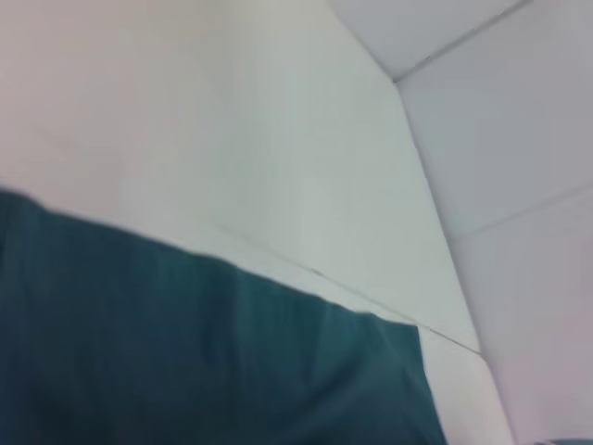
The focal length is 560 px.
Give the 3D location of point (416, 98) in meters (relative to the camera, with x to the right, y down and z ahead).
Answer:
(0.252, -0.255, 1.130)

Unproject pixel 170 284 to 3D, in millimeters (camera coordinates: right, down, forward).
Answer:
(-80, 39, 377)

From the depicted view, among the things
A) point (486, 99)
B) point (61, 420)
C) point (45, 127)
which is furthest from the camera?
point (486, 99)

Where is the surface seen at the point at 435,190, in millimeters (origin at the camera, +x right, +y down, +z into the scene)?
(269, -67, 1051)

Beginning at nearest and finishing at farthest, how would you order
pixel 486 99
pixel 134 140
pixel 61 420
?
pixel 61 420 < pixel 134 140 < pixel 486 99

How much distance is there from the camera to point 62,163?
0.35 m

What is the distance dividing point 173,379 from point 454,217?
30.38 inches

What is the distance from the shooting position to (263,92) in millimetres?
636

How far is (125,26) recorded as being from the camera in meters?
0.47

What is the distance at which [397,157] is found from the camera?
0.96 metres

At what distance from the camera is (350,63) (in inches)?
38.15

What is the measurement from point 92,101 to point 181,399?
8.36 inches

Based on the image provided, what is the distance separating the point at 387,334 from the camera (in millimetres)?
621

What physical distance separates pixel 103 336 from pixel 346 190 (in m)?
0.45

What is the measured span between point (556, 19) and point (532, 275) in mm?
454

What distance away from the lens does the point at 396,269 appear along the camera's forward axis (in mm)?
738

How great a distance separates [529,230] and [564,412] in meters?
0.28

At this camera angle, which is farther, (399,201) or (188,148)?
(399,201)

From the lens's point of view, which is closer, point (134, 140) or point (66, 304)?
point (66, 304)

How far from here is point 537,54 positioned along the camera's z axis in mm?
992

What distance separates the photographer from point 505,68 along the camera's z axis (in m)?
1.02

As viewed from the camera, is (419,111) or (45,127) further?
(419,111)

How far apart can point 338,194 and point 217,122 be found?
21.6 centimetres
